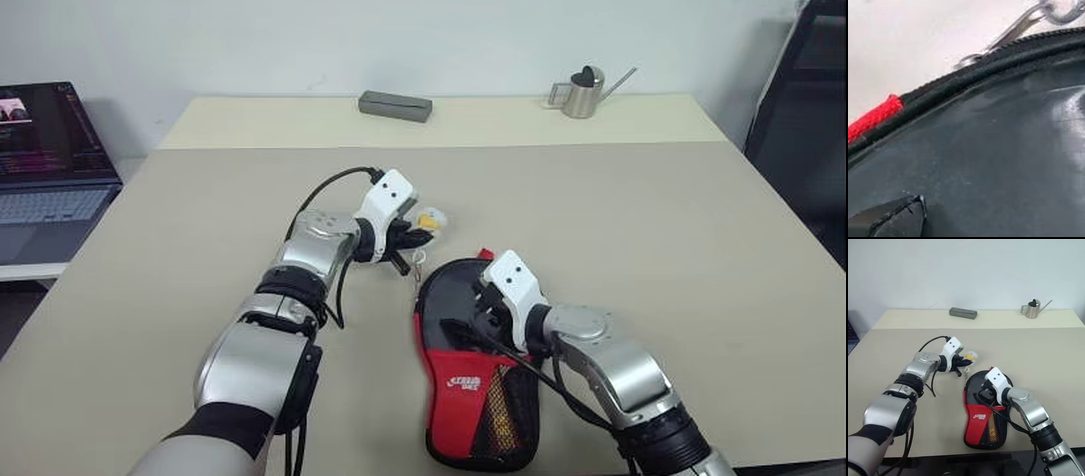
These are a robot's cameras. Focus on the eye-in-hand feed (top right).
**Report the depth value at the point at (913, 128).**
0.112 m.

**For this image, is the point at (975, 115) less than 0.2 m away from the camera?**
Yes.

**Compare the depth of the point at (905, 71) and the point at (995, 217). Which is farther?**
The point at (905, 71).

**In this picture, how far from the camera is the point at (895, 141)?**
0.111 m.

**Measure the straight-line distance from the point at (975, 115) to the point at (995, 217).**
0.025 m.

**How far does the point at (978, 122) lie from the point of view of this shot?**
0.113 m.

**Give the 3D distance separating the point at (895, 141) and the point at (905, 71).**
0.042 m.

